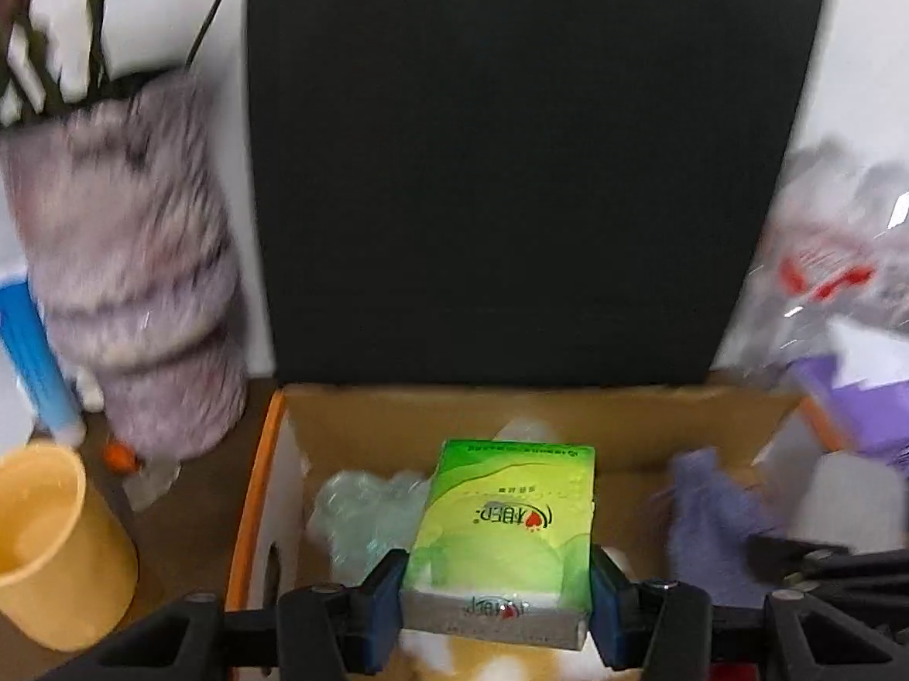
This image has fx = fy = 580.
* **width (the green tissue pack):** 0.044 meters.
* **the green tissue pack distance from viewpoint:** 0.144 meters.
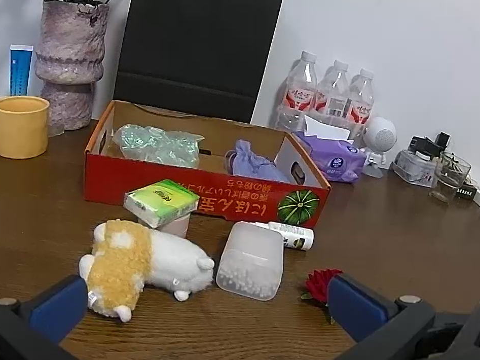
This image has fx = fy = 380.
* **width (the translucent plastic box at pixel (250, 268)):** 0.065 meters.
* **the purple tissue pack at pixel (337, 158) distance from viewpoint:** 0.702 meters.
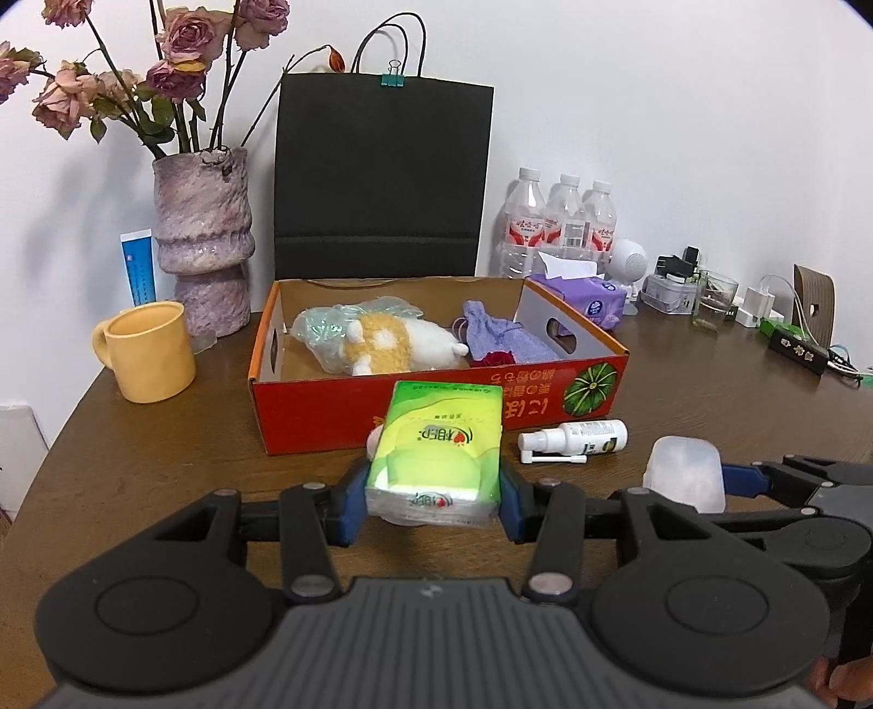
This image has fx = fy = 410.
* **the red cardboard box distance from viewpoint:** 0.288 meters.
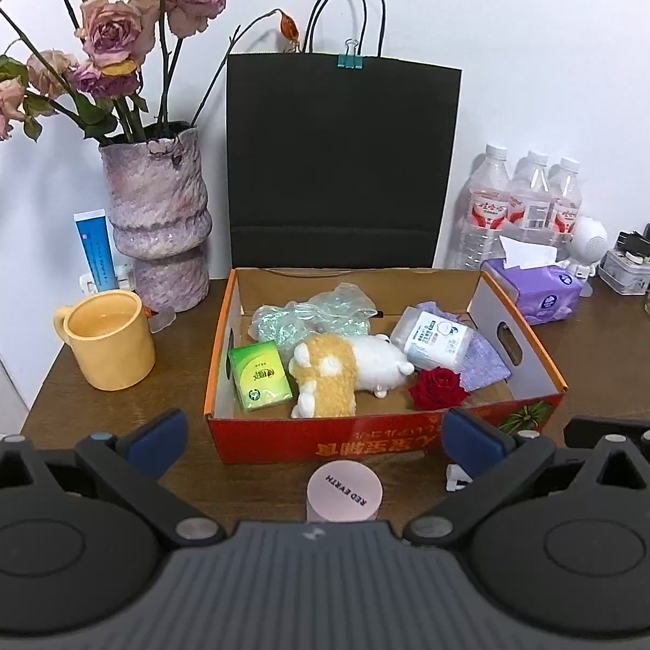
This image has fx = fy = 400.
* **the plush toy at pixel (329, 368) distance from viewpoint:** 0.362 meters.
